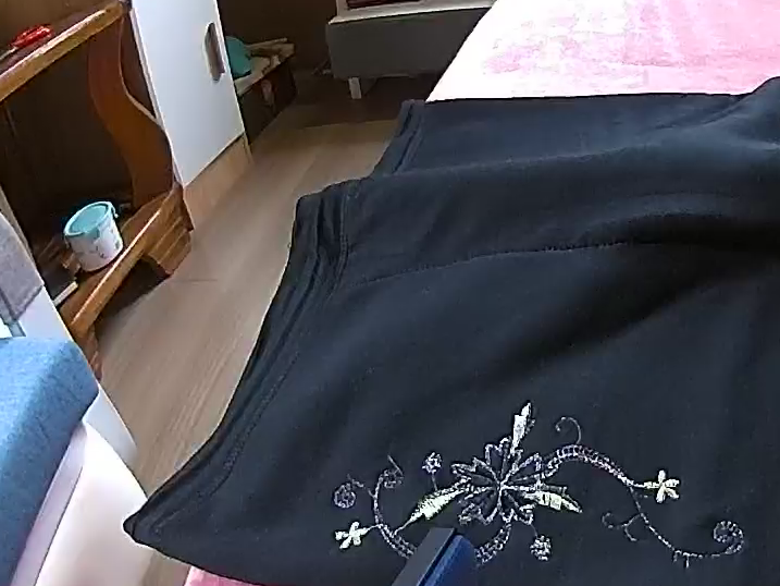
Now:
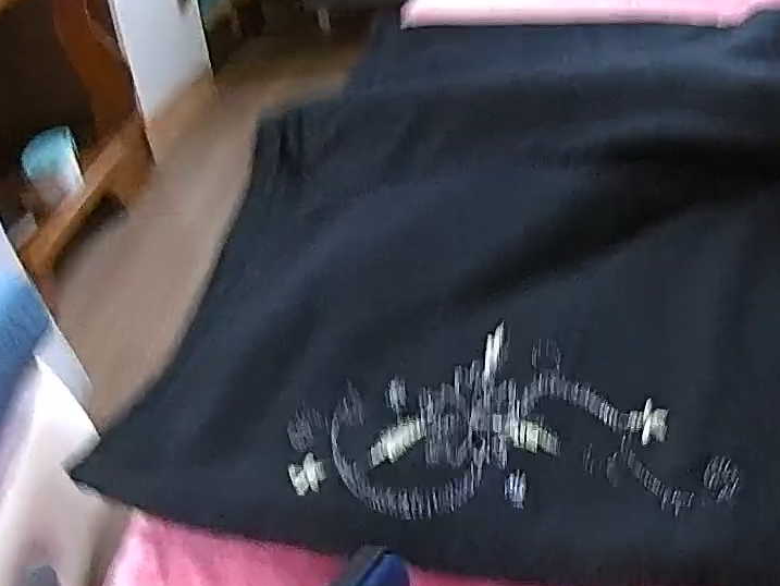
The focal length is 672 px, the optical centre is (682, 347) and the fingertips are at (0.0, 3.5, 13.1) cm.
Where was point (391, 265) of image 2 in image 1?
[425, 346]
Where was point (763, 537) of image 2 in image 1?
out of view
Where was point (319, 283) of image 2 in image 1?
[357, 363]
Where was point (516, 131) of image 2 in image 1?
[538, 214]
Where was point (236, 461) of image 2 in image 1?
[283, 525]
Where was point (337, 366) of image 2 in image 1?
[377, 442]
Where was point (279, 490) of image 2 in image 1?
[324, 551]
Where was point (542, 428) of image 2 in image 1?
[564, 496]
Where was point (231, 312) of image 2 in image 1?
[274, 389]
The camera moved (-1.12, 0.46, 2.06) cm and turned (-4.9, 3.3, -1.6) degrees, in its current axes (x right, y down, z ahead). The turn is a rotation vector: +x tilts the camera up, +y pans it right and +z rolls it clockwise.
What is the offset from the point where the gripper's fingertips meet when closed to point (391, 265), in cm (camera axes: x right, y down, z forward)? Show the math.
In image 1: (425, 346)
Lens distortion: too large to triangulate
Estimated depth ≈ 24.3 cm
Right of the camera ≈ -11.4 cm
Down from the camera ≈ -3.2 cm
Offset = (right, down, depth) − fingertips = (-11.4, -3.2, 24.3) − (0.0, 3.5, 13.1) = (-11.4, -6.7, 11.2) cm
Between the fingers? no
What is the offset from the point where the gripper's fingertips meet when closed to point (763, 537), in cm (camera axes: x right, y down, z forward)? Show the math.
In image 1: out of view, so can't triangulate
Estimated depth ≈ 19.4 cm
Right of the camera ≈ 2.4 cm
Down from the camera ≈ 5.7 cm
Offset = (right, down, depth) − fingertips = (2.4, 5.7, 19.4) − (0.0, 3.5, 13.1) = (2.4, 2.2, 6.3) cm
Between the fingers? no
